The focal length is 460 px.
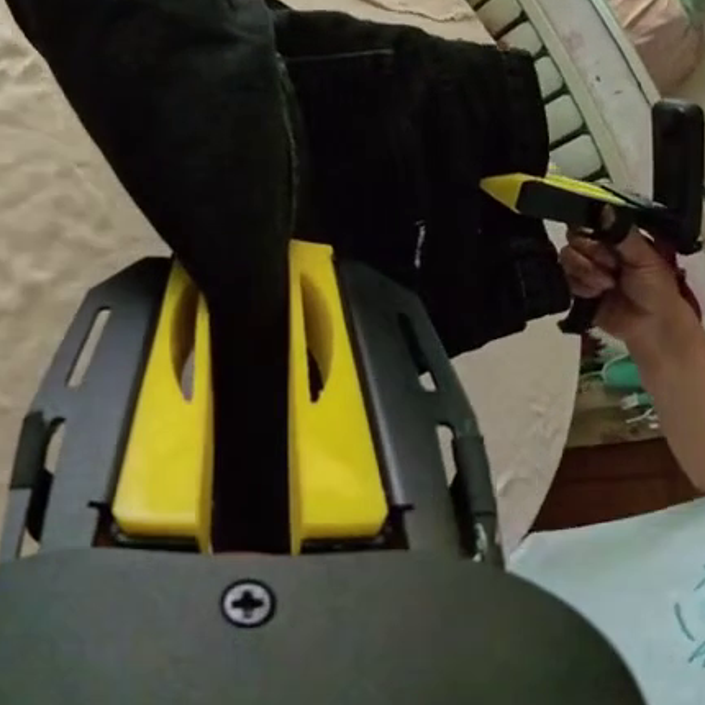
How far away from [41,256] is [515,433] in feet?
2.21

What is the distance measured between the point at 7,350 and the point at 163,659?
31.9cm

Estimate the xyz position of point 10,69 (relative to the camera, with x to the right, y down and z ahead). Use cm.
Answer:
(-29.3, -23.7, 27.2)

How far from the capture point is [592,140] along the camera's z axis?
136.1cm

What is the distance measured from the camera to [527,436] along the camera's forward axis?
0.73 m

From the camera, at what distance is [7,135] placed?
10.75 inches

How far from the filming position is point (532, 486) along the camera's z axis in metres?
0.73

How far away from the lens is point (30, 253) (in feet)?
0.94

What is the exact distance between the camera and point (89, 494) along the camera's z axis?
0.211 ft

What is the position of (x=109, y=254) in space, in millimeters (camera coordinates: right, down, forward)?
(-196, -74, 332)

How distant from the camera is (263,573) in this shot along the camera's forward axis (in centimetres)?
5.7

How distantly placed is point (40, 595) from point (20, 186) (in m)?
0.36

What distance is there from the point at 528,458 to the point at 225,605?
2.470 ft

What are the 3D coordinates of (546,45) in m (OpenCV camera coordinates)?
(0.735, -1.005, 1.320)

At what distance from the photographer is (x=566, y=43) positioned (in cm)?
131.3

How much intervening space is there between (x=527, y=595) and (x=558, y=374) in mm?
866

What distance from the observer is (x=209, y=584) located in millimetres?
54
